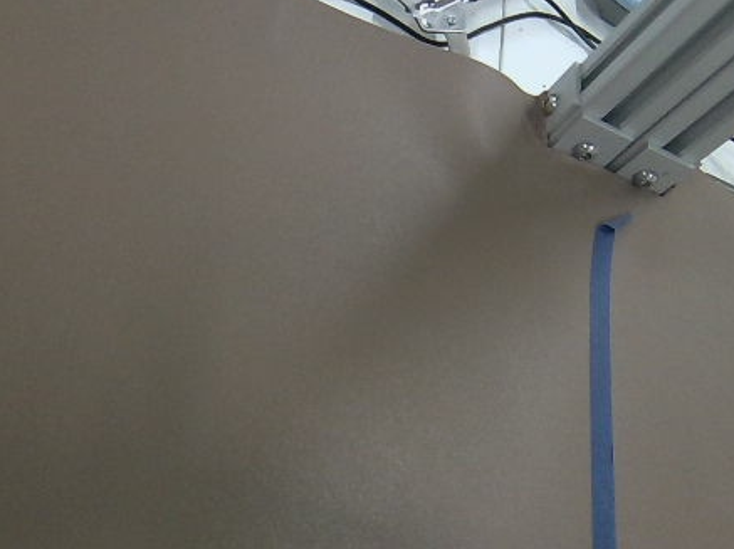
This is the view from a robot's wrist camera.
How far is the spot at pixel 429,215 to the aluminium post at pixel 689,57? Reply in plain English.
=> Somewhere around 0.113 m.
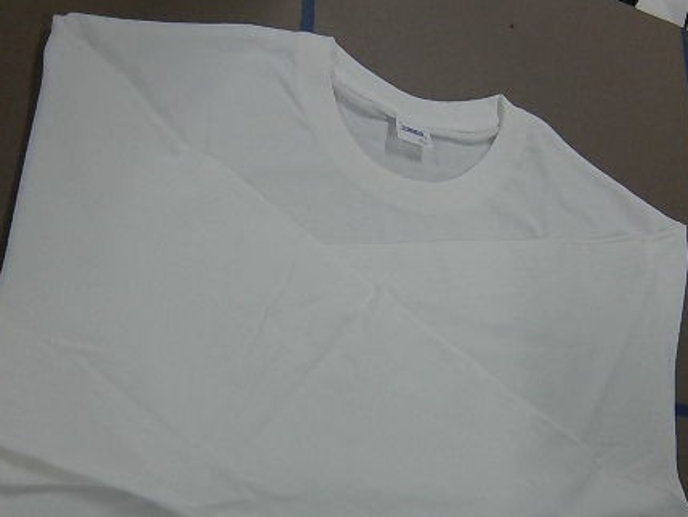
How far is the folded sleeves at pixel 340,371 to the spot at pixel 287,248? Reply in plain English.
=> Somewhere around 0.088 m.
